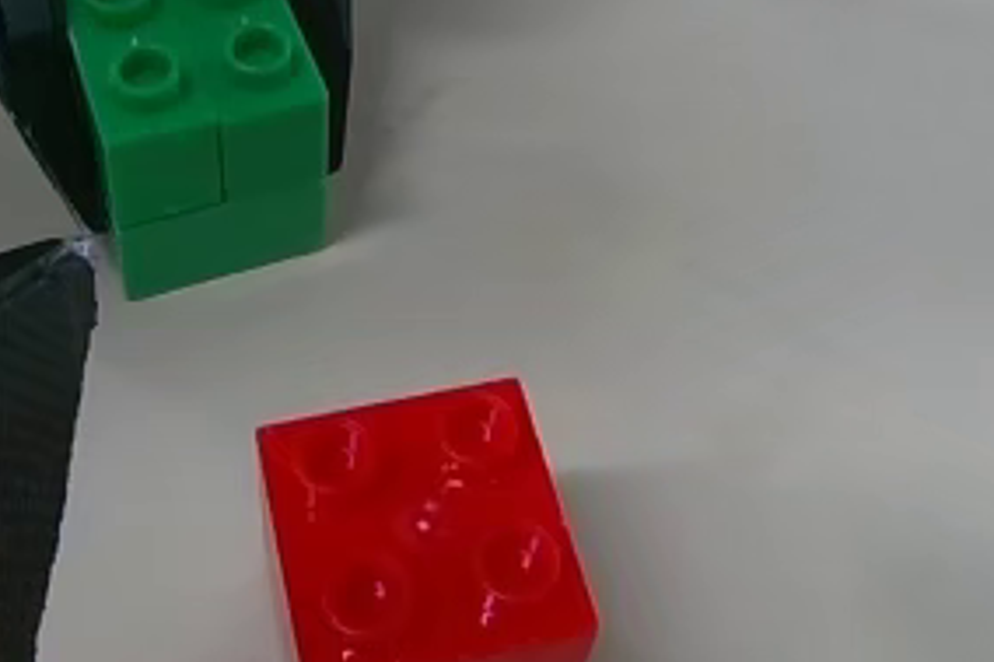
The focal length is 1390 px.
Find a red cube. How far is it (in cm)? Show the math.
Pixel: (432, 572)
Endpoints: (287, 612), (576, 555)
Apparent size = sqrt((576 - 287)^2 + (612 - 555)^2) = 295 px
True size ≈ 2.9 cm
Depth = focal length * true size / apparent size = 1390 * 2.9 / 295 = 13.7 cm
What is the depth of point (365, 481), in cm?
14.2
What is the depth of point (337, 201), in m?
0.20
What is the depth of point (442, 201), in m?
0.20
